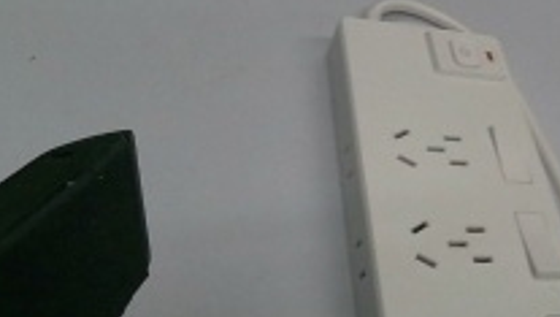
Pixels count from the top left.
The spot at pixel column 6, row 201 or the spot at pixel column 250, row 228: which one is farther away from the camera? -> spot at pixel column 250, row 228
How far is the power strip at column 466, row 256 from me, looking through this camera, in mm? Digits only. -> 212
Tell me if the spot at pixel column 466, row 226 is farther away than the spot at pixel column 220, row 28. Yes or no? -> no
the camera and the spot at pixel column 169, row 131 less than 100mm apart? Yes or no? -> no
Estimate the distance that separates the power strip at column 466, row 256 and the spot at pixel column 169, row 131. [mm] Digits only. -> 131
